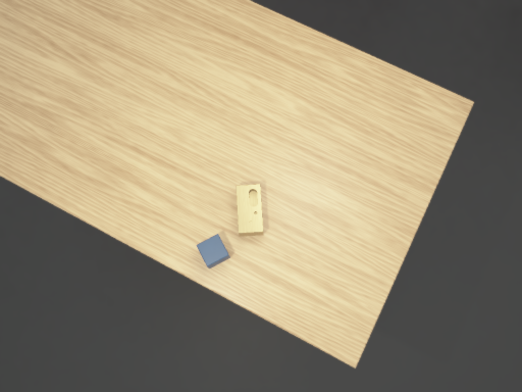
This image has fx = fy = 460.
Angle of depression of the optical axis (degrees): 76
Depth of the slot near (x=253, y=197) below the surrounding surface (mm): 14
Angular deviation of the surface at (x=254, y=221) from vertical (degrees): 89
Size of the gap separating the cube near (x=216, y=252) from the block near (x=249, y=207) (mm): 31
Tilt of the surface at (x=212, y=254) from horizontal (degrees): 0
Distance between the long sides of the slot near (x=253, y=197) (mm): 15
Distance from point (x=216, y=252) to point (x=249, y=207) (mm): 97
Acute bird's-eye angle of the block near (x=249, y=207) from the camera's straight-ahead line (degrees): 3
